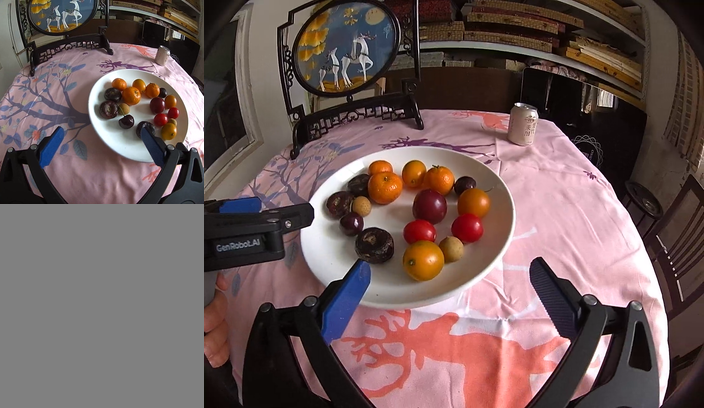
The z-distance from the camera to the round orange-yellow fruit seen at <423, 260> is 0.15 m.
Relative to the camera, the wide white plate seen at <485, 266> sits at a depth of 0.15 m.
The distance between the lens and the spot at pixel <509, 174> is 0.30 m.
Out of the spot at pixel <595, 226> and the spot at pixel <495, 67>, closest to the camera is the spot at pixel <595, 226>.
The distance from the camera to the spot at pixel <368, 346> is 0.12 m.
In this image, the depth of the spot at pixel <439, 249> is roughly 0.16 m.
